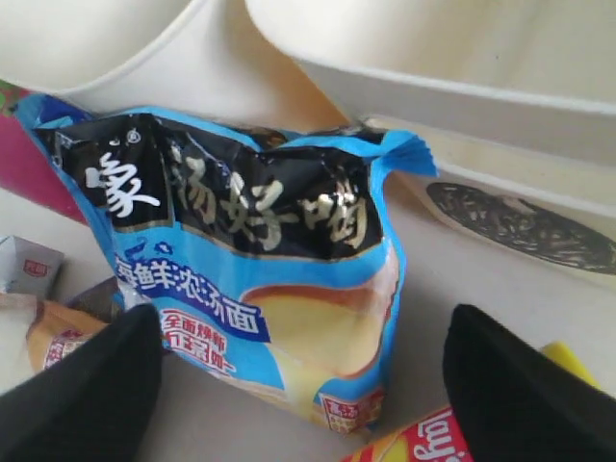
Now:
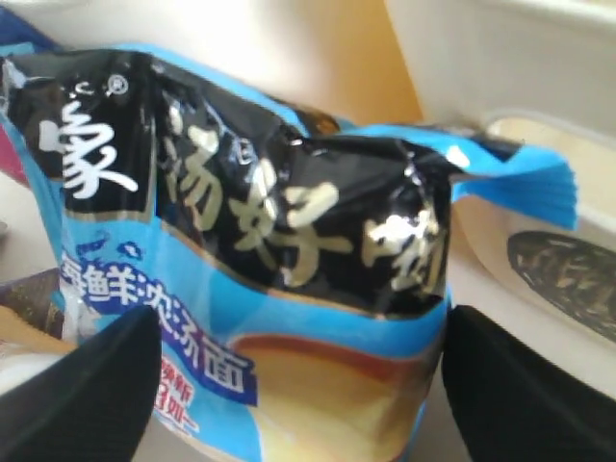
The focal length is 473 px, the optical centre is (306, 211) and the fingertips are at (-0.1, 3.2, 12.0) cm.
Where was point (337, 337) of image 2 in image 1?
[306, 280]
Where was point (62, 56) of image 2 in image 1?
[92, 123]
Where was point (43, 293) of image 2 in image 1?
[105, 297]
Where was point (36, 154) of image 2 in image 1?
[84, 191]
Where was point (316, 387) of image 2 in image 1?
[303, 318]
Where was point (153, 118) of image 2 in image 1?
[161, 154]
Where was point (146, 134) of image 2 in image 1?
[159, 166]
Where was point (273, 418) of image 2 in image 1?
[283, 348]
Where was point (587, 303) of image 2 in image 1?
[495, 228]
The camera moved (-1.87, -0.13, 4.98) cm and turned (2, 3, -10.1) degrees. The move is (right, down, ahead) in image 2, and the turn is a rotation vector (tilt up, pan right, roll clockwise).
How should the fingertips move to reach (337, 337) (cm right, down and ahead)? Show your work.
Match in image 1: (306, 280)
Lens distortion: small
With the camera's turn undone = (306, 280) rotated by (-2, -3, 10.1) degrees = (268, 294)
Disparity in x = 268 - 337 = -69 px
Pixels from centre = 268 - 306 = -38 px
Depth = (focal length · move right - pixels from centre · move ahead) / disparity = (473 · (-1.87) - (-38) · 4.98) / (-69) = (-884.51 - (-189.24)) / (-69) = -695.27 / (-69) = 10.1 cm
Right of the camera = (x - centre x) · depth / focal length = (337 - 306) · 10.1 / 473 = 0.7 cm
Down from the camera = (y - centre y) · depth / focal length = (337 - 211) · 10.1 / 473 = 2.7 cm
Offset = (right, down, depth) - fingertips = (0.7, 2.7, 10.1) - (-0.1, 3.2, 12.0) = (0.8, -0.5, -1.9) cm
Is that point where the fingertips would close? maybe
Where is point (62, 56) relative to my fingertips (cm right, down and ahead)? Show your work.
Match in image 1: (92, 123)
Lens distortion: small
With the camera's turn undone = (92, 123) rotated by (-2, -3, 10.1) degrees = (81, 99)
Disparity in y = 99 - 56 = 43 px
Pixels from centre = 99 - 211 = -112 px
Depth = (focal length · move down - pixels from centre · move ahead) / disparity = (473 · (-0.13) - (-112) · 4.98) / 43 = (-61.49 - (-557.76)) / 43 = 496.27 / 43 = 11.5 cm
Right of the camera = (x - centre x) · depth / focal length = (62 - 306) · 11.5 / 473 = -5.9 cm
Down from the camera = (y - centre y) · depth / focal length = (56 - 211) · 11.5 / 473 = -3.8 cm
Offset = (right, down, depth) - fingertips = (-5.9, -3.8, 11.5) - (-0.1, 3.2, 12.0) = (-5.8, -7.0, -0.5) cm
Is that point where the fingertips would close? no
